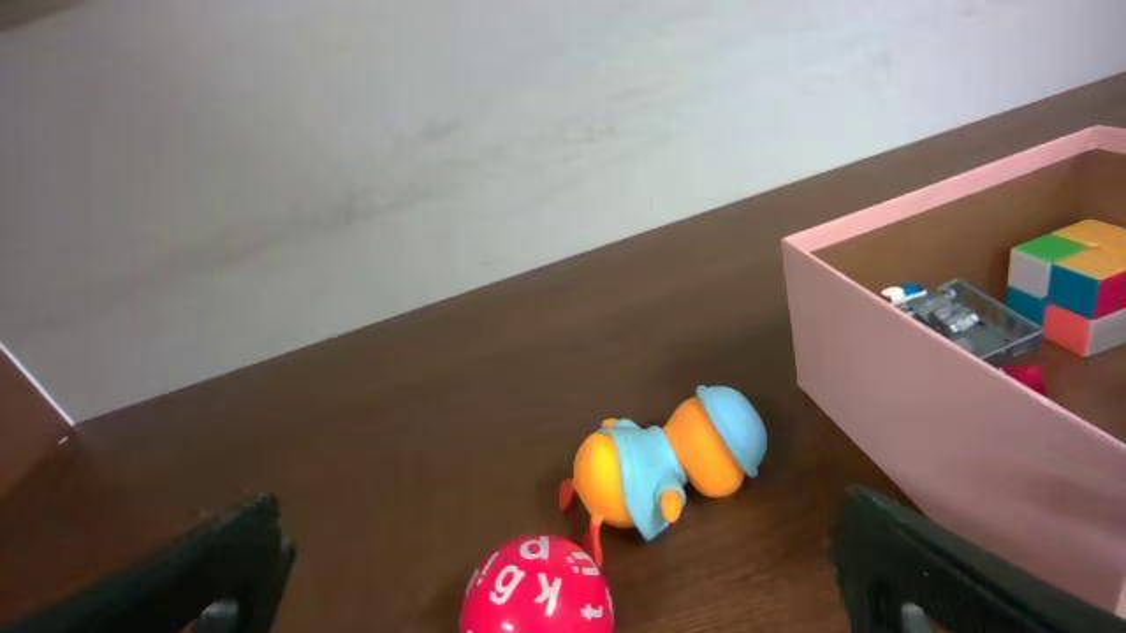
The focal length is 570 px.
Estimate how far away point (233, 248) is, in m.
0.582
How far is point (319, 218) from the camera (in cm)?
58.1
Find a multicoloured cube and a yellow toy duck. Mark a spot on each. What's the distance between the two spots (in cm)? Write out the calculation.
Multicoloured cube: at (1068, 264), depth ≈ 29.8 cm
Yellow toy duck: at (639, 463), depth ≈ 28.7 cm
Offset in the image plane ≈ 25.0 cm
Depth offset = 29.8 − 28.7 = 1.1 cm
Distance = √(offset in the image plane² + depth offset²) = √(25.0² + 1.1²) = 25.0 cm
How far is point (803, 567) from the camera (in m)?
0.255
